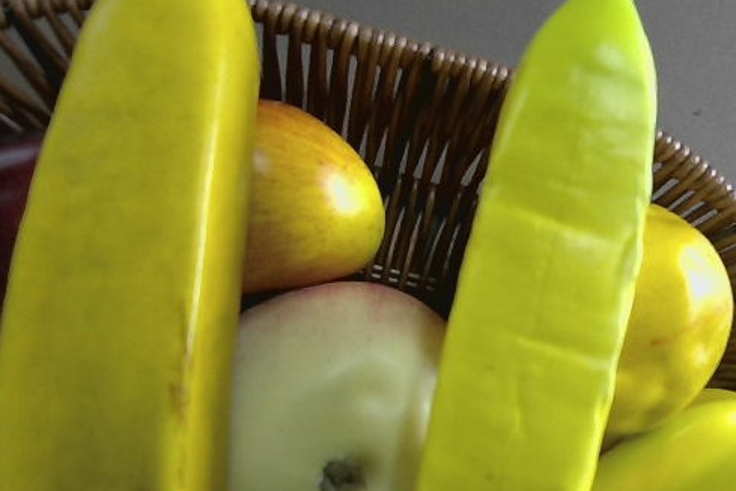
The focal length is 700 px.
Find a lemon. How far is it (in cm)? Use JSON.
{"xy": [679, 326], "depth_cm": 16.5}
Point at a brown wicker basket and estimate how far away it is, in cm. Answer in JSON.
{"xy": [416, 104], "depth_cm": 20.3}
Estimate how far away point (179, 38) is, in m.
0.141
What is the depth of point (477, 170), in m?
0.222
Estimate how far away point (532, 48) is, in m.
0.142
